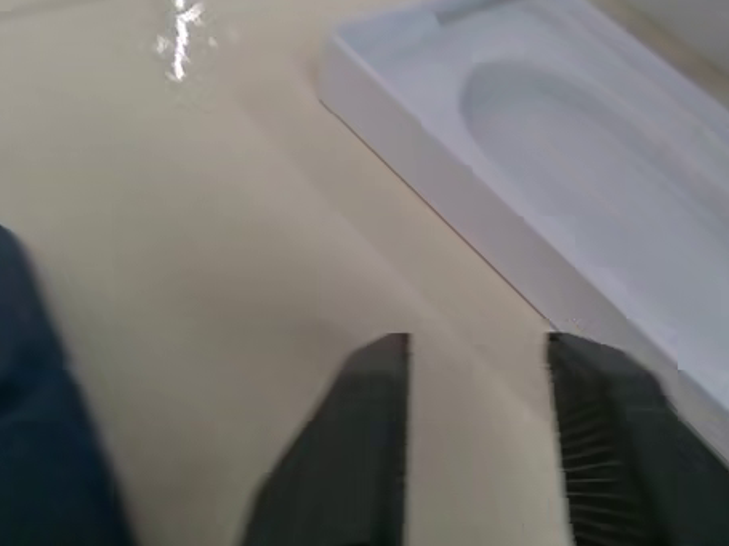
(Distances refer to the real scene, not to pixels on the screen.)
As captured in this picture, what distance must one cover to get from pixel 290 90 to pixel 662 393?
0.443ft

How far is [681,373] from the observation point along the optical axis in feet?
0.409

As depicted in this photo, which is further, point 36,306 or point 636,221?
point 636,221

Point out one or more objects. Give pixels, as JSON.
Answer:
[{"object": "phone", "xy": [5, 468]}]

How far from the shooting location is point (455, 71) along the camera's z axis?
0.185m

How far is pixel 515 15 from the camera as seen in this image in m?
0.208

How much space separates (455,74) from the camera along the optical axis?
184mm

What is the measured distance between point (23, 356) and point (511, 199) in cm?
10.5

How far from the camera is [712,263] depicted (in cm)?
17.2

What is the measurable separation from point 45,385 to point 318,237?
2.56 inches

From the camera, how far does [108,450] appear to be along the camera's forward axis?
0.368ft

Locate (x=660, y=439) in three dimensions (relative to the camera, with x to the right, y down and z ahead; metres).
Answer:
(0.032, 0.018, 0.065)

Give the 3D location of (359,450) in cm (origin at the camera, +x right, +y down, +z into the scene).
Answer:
(0.0, 1.9, 6.8)

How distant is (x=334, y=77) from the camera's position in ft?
0.565

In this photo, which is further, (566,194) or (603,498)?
(566,194)

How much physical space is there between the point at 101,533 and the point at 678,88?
205 mm

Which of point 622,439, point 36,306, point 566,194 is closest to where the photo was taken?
point 622,439

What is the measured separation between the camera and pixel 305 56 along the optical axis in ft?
0.610
